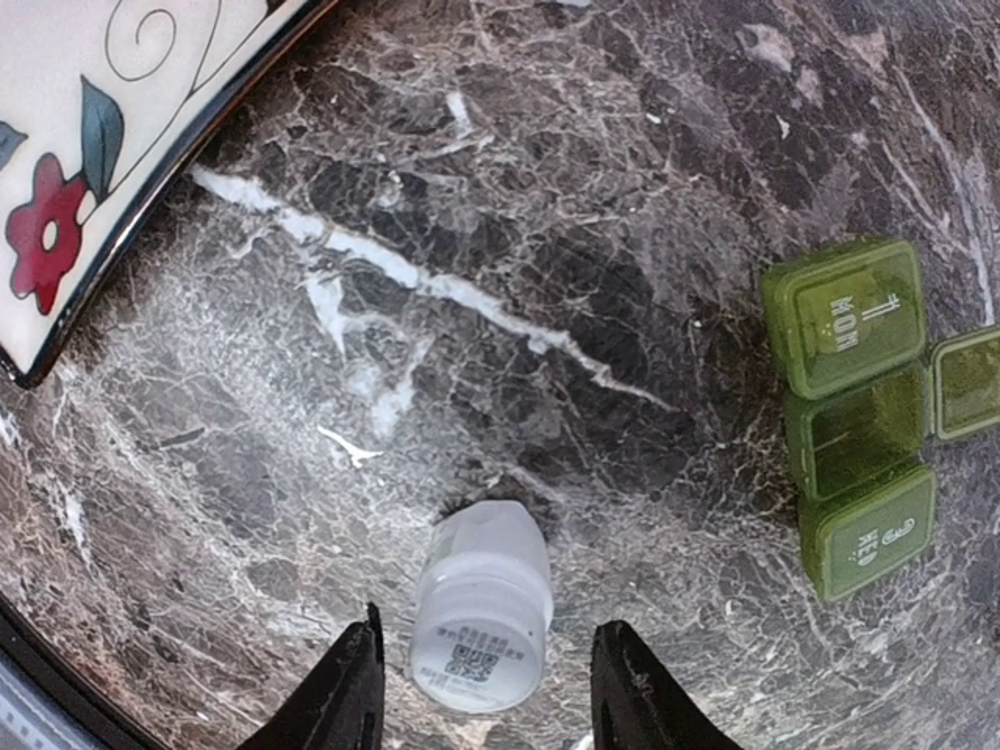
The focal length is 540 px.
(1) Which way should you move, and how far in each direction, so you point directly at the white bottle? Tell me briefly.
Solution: That's 0.0 cm left and 1.2 cm up.
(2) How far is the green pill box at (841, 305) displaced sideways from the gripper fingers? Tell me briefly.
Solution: From here, 7.5 cm right.
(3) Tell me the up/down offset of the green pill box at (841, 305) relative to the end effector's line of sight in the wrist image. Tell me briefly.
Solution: About 5.9 cm up.
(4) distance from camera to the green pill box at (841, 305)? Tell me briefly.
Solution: About 9.6 cm.
